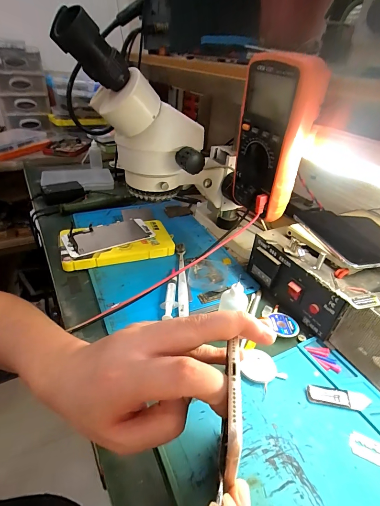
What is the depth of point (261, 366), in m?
0.330
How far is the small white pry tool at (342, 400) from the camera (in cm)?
30.8
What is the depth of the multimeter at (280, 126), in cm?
34.1
